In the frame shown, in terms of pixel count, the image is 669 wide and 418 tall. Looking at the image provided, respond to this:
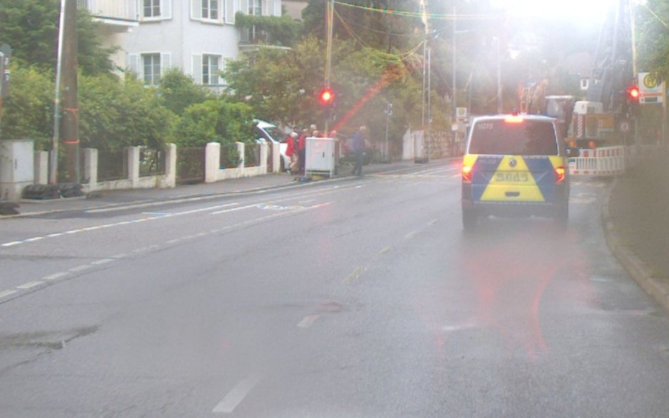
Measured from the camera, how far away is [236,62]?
156 ft

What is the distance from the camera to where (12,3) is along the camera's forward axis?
107 ft

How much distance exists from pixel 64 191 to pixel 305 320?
16.2 meters

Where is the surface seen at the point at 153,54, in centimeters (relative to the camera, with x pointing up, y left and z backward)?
(685, 832, -5410)

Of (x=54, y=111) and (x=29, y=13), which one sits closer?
(x=54, y=111)

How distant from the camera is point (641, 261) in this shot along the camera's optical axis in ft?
44.2

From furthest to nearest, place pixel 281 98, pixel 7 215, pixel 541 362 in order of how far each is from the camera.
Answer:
1. pixel 281 98
2. pixel 7 215
3. pixel 541 362

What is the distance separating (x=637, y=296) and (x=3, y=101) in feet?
52.4

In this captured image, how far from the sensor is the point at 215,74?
5606 centimetres

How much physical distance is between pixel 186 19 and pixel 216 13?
4.02 metres

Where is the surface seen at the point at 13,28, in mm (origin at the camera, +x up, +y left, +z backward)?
(4664, 8656, -31906)

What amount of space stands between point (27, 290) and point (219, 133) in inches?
1031

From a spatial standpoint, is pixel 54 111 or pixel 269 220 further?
pixel 54 111

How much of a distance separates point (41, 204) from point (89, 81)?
18.0 feet

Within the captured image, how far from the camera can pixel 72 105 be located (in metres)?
26.3

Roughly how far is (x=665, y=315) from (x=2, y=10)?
25865 millimetres

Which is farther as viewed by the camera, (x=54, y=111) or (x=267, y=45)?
(x=267, y=45)

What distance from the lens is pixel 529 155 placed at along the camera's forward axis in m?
19.4

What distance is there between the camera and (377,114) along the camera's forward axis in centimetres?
6054

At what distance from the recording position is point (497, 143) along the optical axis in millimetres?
19524

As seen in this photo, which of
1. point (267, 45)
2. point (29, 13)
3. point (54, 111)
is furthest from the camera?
point (267, 45)

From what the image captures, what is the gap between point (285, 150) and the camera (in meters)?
45.0

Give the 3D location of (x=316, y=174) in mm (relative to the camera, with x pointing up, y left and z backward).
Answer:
(1170, 614, -41423)
